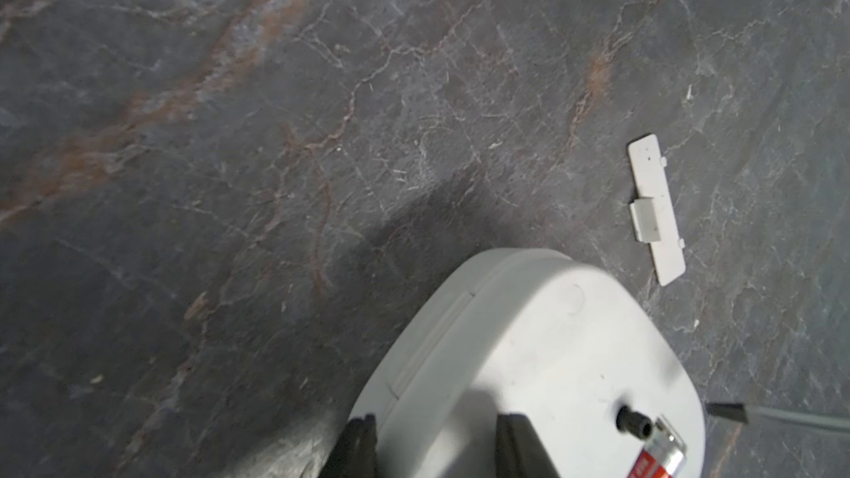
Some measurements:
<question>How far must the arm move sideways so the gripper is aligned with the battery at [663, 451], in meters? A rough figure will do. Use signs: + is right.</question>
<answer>0.07</answer>
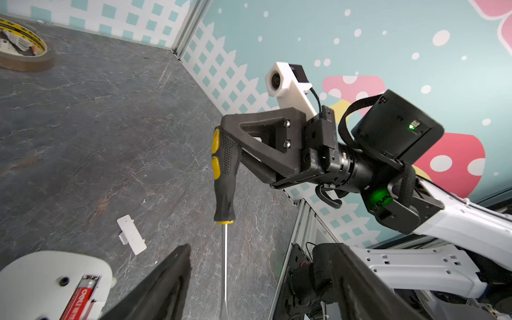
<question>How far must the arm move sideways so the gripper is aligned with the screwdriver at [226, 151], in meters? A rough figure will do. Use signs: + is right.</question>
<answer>-0.03</answer>
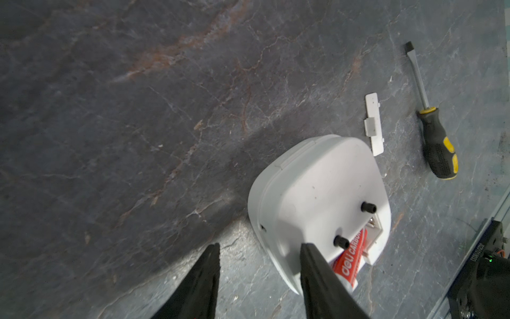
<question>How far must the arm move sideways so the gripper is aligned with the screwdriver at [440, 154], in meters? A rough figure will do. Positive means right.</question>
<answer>0.21</answer>
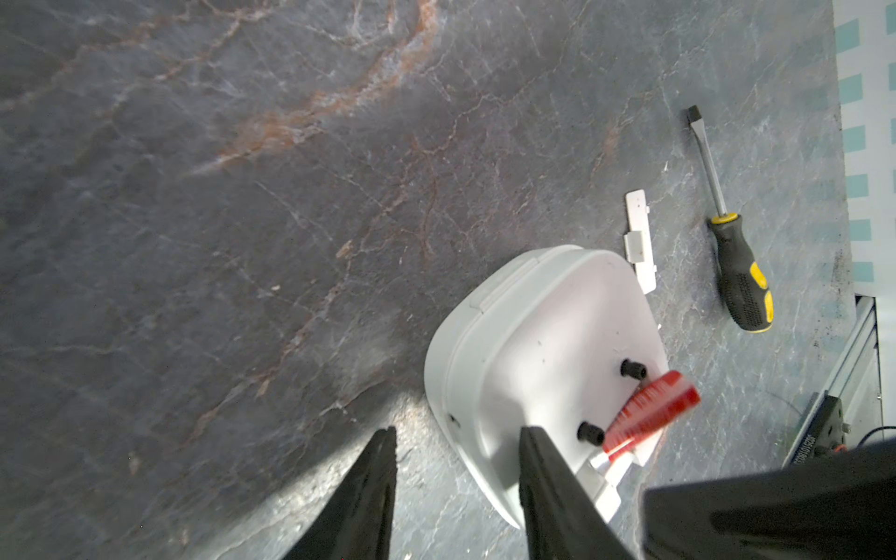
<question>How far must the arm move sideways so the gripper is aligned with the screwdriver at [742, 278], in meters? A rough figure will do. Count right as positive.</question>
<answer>0.20</answer>
